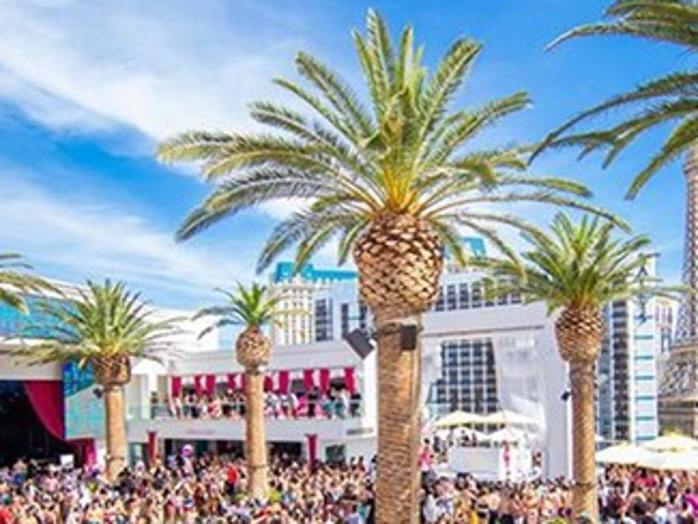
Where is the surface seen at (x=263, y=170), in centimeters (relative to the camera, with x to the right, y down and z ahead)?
(-128, -131, 1235)

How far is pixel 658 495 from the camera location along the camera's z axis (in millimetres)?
20016

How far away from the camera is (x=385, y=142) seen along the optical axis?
11302 mm

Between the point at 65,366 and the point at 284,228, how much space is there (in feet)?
102

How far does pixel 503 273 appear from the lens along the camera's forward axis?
18032mm

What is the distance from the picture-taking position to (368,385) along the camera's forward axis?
34.4 metres

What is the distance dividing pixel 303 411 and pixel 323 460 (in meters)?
3.00

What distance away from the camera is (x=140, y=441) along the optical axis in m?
42.6

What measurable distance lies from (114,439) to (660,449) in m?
20.6

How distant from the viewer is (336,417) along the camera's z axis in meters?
34.7

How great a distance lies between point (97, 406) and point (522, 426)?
24658 millimetres

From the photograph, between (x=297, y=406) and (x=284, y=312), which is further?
(x=297, y=406)

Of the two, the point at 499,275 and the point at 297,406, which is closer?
the point at 499,275

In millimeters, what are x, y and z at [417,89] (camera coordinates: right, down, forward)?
(1110, -2492, 11778)

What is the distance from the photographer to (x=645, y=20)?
8.11 meters

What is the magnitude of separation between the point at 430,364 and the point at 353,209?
20.7 m

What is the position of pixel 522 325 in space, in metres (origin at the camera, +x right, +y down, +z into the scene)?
(6.97, 2.59, 28.64)

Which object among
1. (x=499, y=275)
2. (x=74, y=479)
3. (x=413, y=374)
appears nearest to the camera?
(x=413, y=374)

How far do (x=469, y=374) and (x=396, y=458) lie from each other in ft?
150

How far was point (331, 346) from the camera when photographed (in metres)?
36.5

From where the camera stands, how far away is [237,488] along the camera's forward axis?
26638 mm

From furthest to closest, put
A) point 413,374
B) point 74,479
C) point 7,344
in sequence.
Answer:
point 7,344, point 74,479, point 413,374

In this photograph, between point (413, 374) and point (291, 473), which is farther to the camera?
point (291, 473)
